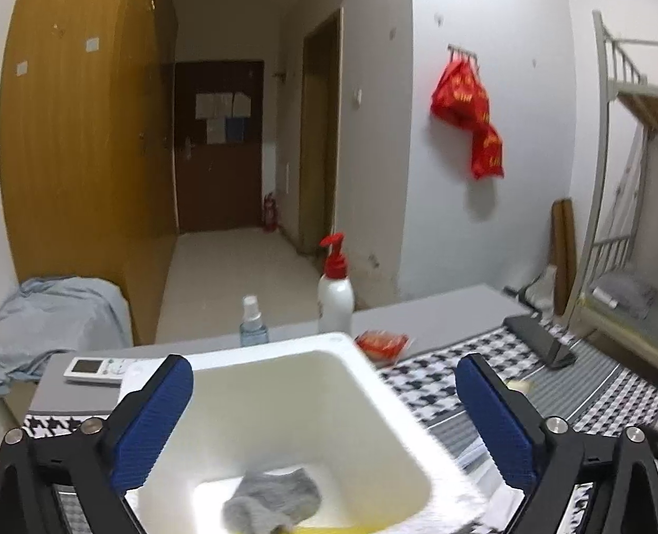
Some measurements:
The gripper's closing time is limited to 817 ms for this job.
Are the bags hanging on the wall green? No, the bags hanging on the wall are red.
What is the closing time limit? 817 ms
Quick one: depth of the grey sock at (274, 507)? (in centimetres) 21.9 centimetres
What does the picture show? A gripper is held over a white foam box with a grey cloth item inside, on a table in a room with a bunk bed, a wooden wardrobe and a dark door.
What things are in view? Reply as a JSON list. ["white foam box", "grey cloth item", "white remote", "small spray bottle", "white bottle with red pump", "red packet", "dark rectangular object", "patterned tablecloth", "table", "red bags", "bunk bed", "wooden wardrobe", "door", "fire extinguisher", "gripper"]
What is the distance between the camera and the point at (439, 62)? (in centimetres) 124.8 centimetres
